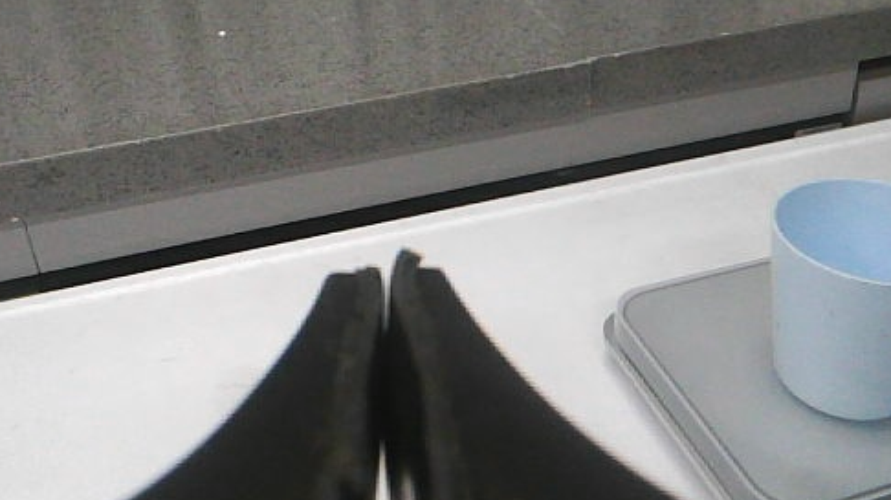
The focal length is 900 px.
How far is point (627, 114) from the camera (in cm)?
63.5
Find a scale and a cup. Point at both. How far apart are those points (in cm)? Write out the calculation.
Scale: pixel (864, 499), depth ≈ 35.7 cm
Cup: pixel (868, 251), depth ≈ 39.9 cm
Offset in the image plane ≈ 9.4 cm
Depth offset = 39.9 − 35.7 = 4.2 cm
Total distance = √(offset in the image plane² + depth offset²) = √(9.4² + 4.2²) = 10.3 cm
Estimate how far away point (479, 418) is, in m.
0.080
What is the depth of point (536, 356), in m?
0.489
